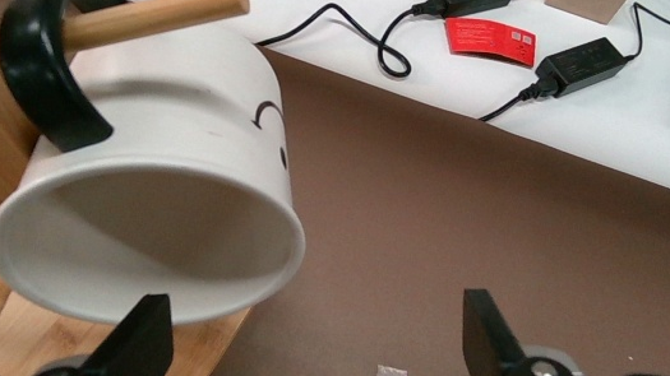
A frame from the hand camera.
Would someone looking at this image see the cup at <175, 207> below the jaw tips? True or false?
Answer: false
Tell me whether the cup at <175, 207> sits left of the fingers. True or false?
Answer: true
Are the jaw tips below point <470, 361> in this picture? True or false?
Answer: false
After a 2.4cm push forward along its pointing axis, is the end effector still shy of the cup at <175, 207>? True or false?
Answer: true
